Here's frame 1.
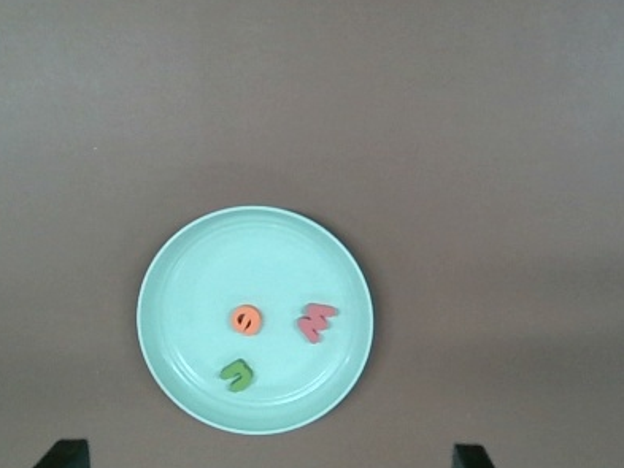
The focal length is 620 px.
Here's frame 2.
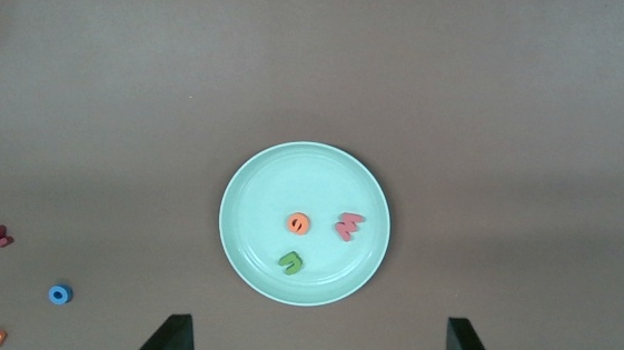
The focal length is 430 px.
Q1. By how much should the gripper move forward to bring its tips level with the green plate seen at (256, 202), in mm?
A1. Along where the gripper points, the separation between its tips and the green plate seen at (256, 202) is 349 millimeters.

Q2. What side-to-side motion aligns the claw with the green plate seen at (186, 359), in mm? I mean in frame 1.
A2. The lateral move that lines the hand up with the green plate seen at (186, 359) is 100 millimeters left.

